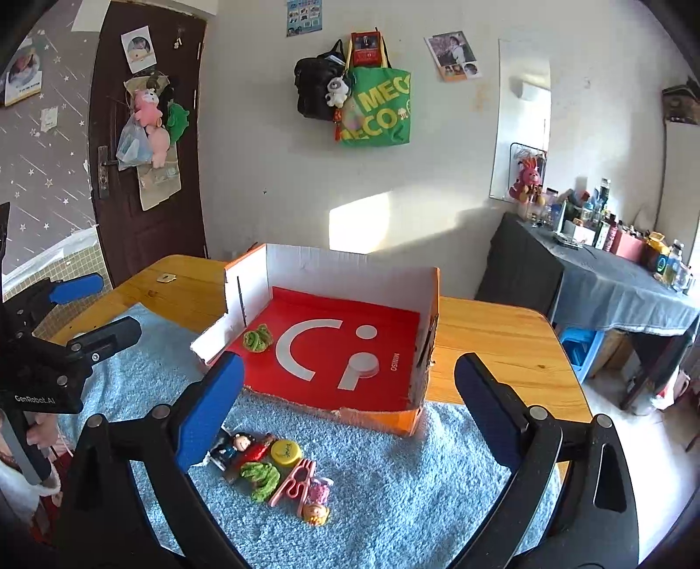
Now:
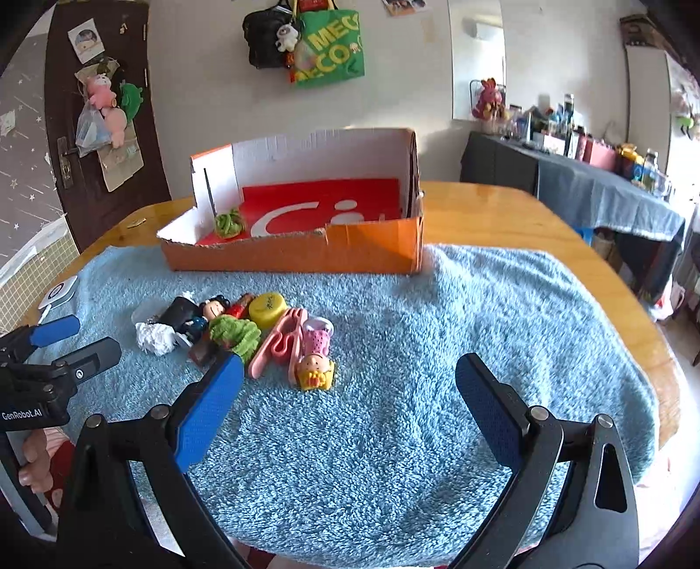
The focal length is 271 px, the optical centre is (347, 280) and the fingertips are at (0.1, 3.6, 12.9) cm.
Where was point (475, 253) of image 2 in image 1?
[466, 416]
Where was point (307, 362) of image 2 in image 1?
[311, 510]
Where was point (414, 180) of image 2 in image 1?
[430, 342]
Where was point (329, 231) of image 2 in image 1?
[342, 412]
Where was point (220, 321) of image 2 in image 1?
[250, 468]
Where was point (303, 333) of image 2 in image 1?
[311, 484]
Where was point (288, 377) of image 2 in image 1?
[296, 512]
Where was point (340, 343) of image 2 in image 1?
[336, 492]
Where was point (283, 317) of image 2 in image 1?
[297, 465]
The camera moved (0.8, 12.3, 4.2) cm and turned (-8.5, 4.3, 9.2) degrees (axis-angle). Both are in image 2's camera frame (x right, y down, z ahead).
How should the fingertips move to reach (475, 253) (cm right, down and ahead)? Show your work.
Match in image 1: (466, 416)
Lens distortion: too large to triangulate
Depth: about 25.4 cm
Right of the camera: about 13.0 cm
Down from the camera: about -2.8 cm
Offset = (right, down, depth) - fingertips = (13.0, -2.8, 25.4) - (0.1, 3.6, 12.9) = (12.9, -6.4, 12.5) cm
If I closed now, would that point be between the fingertips? no
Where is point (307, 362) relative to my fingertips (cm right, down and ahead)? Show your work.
Match in image 1: (311, 510)
Lens distortion: too large to triangulate
Depth: about 14.7 cm
Right of the camera: about -2.3 cm
Down from the camera: about 4.6 cm
Offset = (right, down, depth) - fingertips = (-2.3, 4.6, 14.7) - (0.1, 3.6, 12.9) = (-2.4, 1.0, 1.8) cm
If I closed now, would that point be between the fingertips? maybe
